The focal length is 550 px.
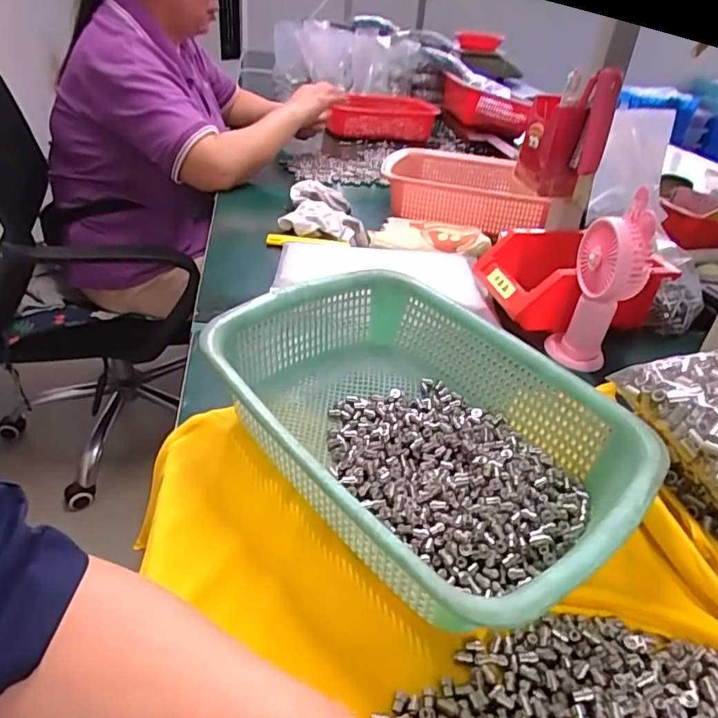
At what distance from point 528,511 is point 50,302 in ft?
3.71

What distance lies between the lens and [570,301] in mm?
571

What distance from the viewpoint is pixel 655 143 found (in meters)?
0.76

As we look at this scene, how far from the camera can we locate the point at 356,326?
518mm

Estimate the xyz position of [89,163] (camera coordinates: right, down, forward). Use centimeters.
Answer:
(-49.9, -36.1, 101.9)

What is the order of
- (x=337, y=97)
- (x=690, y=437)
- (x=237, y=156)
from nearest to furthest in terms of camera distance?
(x=690, y=437) → (x=237, y=156) → (x=337, y=97)

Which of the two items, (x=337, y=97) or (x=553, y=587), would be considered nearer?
(x=553, y=587)

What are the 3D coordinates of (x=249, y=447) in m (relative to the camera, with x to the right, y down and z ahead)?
(-0.083, 0.067, 0.416)

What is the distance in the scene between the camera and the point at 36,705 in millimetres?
219

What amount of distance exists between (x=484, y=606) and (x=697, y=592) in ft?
0.57

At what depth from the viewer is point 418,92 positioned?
1.59m

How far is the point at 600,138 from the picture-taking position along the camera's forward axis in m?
0.58

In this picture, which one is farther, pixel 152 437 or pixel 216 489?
pixel 152 437

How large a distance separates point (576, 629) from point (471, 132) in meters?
1.34

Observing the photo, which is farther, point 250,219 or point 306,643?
point 250,219

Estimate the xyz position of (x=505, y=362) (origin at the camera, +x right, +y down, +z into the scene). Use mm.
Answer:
(119, 3, 450)

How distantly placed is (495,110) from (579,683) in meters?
1.41

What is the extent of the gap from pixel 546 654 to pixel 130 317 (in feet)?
3.38

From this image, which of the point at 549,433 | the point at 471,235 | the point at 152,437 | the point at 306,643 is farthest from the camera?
the point at 152,437

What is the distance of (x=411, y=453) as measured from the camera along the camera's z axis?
40.9 centimetres

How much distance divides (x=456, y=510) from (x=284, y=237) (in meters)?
0.50

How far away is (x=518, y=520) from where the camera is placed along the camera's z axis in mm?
362

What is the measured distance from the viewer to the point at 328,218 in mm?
779
